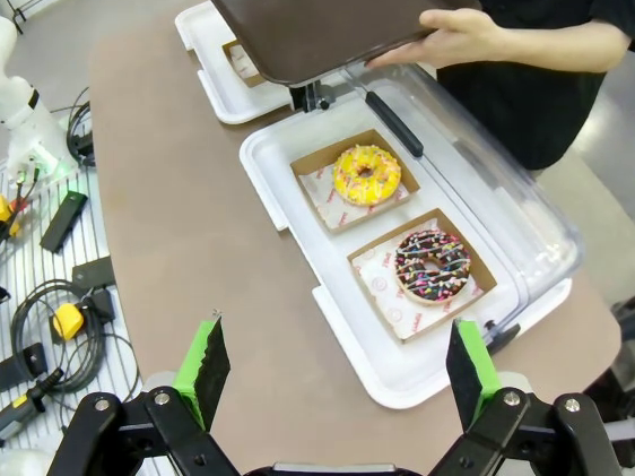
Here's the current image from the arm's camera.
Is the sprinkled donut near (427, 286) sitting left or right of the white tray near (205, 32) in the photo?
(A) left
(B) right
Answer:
B
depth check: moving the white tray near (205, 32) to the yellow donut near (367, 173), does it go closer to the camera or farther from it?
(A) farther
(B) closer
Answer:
B
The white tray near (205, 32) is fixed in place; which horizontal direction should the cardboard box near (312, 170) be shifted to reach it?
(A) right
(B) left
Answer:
B
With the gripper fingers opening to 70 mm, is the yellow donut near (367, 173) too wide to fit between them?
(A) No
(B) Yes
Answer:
B
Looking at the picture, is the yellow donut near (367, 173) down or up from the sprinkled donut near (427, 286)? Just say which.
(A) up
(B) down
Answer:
A
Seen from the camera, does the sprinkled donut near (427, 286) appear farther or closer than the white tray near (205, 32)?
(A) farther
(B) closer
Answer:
B
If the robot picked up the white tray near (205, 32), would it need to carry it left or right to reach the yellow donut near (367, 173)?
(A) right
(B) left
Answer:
A
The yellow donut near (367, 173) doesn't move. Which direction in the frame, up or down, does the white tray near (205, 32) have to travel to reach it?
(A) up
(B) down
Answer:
B
